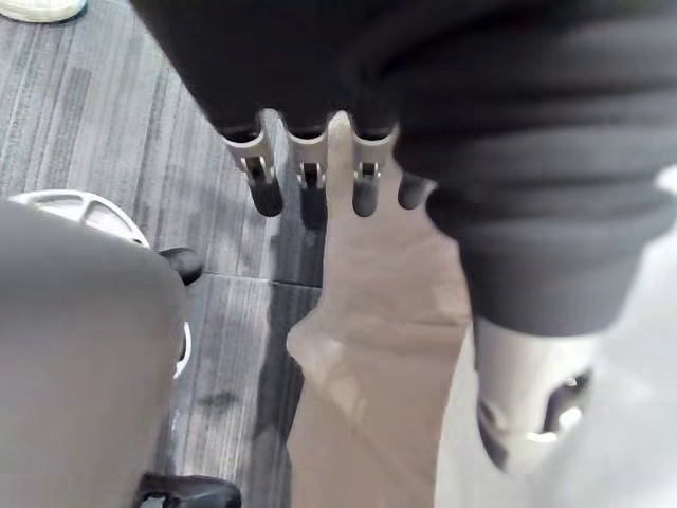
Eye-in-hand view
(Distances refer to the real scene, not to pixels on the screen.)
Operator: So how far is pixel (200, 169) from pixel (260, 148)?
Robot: 52.9 cm
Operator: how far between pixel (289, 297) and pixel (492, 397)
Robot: 55.6 cm
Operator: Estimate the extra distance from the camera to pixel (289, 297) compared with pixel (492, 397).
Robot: 53.6 cm
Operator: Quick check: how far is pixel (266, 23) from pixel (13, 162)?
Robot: 66.8 cm
